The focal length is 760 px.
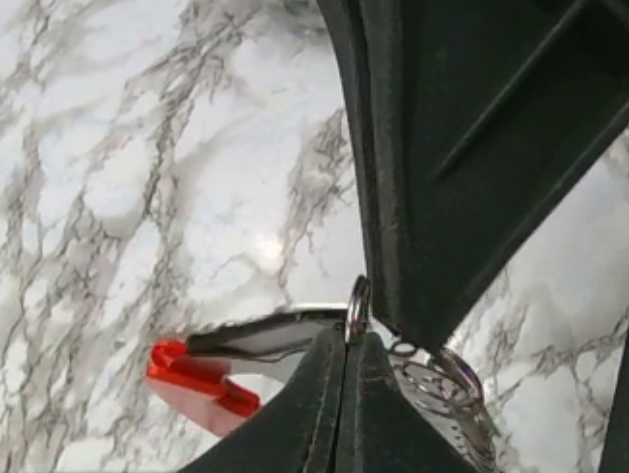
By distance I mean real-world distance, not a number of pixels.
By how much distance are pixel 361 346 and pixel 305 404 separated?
0.107 feet

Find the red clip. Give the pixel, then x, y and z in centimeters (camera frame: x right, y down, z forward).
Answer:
(195,371), at (-2.8, 3.2, 18.0)

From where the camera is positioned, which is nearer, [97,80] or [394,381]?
[394,381]

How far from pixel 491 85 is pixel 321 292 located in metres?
0.299

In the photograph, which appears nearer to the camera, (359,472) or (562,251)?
(359,472)

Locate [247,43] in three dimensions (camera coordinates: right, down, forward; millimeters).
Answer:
(-47, -140, 559)

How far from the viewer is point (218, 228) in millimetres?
479

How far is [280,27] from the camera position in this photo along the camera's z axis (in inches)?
22.09

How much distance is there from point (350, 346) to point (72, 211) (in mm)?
410

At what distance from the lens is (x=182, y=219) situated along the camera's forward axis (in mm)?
489

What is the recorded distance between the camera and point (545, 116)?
0.500 feet

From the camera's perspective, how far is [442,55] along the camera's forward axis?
0.151 metres

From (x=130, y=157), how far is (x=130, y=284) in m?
0.100

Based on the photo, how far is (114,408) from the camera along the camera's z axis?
1.411ft

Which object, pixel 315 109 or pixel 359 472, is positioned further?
pixel 315 109

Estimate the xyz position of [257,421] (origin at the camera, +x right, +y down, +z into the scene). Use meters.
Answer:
(-0.007, 0.024, 0.098)

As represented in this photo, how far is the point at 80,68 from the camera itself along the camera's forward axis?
58.2 cm

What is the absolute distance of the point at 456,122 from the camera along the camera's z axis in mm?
152
